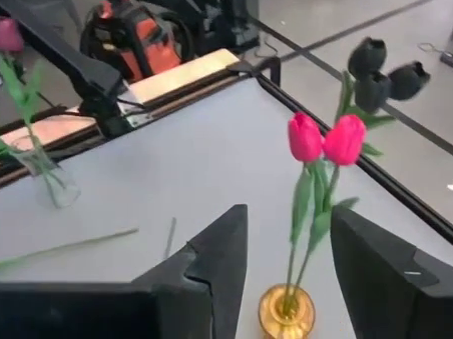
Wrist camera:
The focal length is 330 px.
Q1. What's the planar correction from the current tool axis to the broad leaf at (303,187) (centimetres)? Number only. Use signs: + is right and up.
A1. (+3.0, -8.0)

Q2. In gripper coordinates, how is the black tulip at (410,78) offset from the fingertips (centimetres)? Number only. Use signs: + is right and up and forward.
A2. (+14.3, +1.9, +24.5)

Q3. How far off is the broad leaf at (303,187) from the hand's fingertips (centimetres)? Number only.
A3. 21.1

